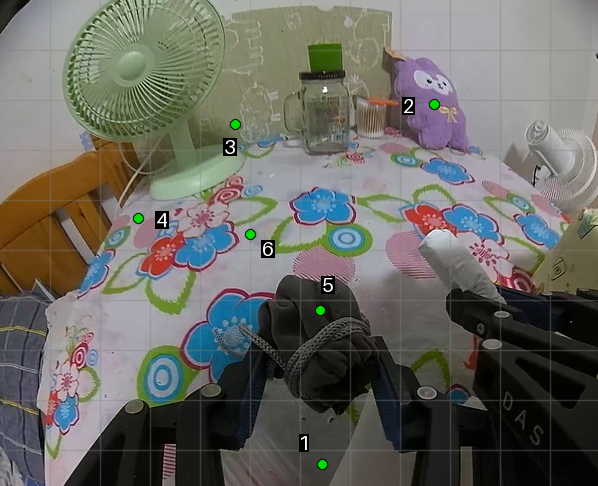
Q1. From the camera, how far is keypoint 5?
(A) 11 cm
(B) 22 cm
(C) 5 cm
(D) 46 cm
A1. (A)

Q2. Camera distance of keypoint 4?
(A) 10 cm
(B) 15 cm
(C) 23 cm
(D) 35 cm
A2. (D)

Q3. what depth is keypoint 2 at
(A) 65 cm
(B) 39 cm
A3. (B)

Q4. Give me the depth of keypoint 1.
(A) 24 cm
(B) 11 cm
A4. (B)

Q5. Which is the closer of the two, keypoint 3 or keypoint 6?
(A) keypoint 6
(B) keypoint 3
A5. (A)

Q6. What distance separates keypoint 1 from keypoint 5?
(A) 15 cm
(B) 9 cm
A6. (B)

